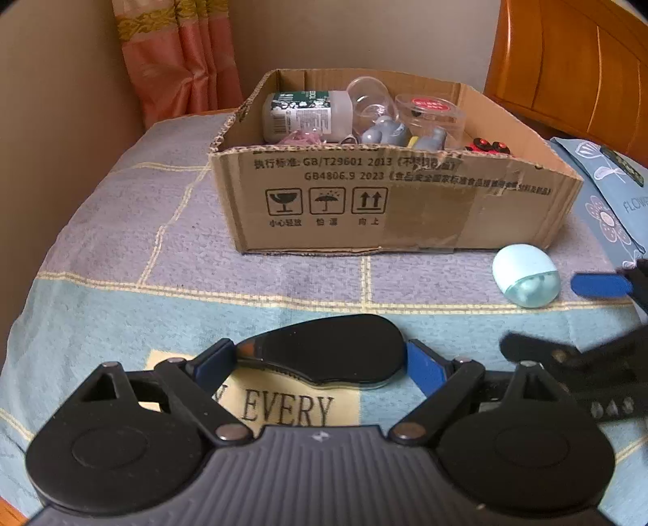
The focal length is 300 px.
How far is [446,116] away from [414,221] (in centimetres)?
16.2

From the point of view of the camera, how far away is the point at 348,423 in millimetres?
133

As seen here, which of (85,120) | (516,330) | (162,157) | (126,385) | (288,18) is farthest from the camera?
(288,18)

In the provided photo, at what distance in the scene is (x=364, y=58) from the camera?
0.706 meters

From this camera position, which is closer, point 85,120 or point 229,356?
point 229,356

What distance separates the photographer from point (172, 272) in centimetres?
19.1

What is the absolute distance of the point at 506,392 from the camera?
0.071 meters

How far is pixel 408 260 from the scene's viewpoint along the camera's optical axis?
19.9 cm

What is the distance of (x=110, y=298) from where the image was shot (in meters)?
0.174

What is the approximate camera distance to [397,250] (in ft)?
0.652

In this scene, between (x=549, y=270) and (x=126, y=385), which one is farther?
(x=549, y=270)

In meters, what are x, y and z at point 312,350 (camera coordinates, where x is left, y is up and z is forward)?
(0.004, -0.037, 0.139)

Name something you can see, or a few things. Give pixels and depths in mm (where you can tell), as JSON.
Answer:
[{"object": "pink curtain", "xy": [178, 57], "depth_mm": 436}, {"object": "checked blanket", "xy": [122, 227], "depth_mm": 217}, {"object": "wooden headboard", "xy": [567, 57]}]

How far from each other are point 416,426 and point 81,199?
2.052 ft

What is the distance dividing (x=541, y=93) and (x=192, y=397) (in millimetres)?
932

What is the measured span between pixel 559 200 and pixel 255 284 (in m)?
0.219

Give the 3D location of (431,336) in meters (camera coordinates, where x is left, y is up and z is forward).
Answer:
(-0.064, -0.038, 0.164)

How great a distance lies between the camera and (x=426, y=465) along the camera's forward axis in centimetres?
4.8
